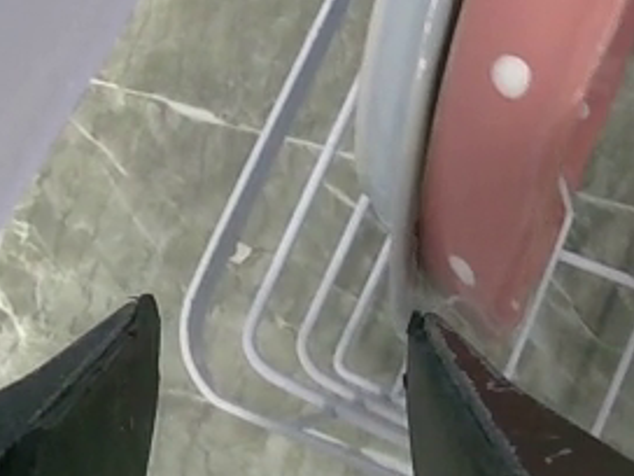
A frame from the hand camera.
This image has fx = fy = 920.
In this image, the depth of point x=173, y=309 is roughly 34 centimetres.
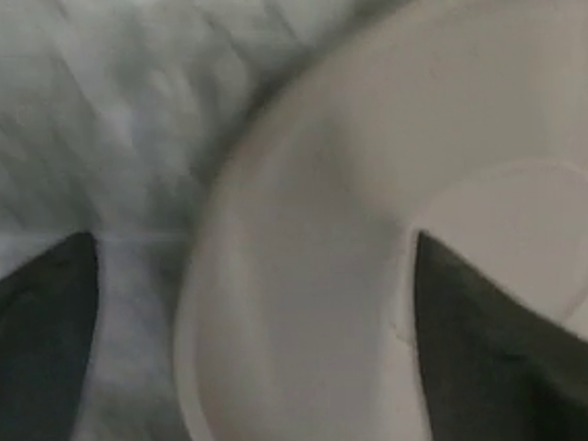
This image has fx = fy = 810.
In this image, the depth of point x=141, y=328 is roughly 17 centimetres.
